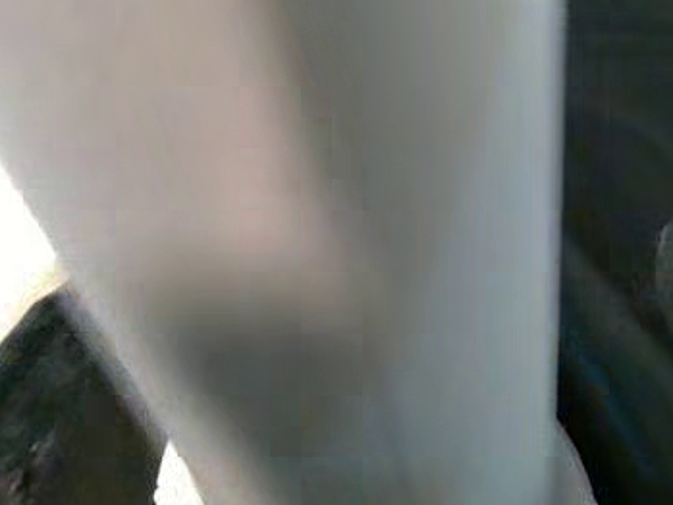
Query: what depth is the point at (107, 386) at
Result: Approximately 7.9 centimetres
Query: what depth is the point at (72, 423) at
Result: Approximately 7.3 centimetres
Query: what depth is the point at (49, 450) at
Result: Approximately 7.0 centimetres
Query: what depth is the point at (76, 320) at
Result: Approximately 8.2 centimetres
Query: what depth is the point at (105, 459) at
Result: Approximately 7.8 centimetres
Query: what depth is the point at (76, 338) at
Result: Approximately 8.1 centimetres
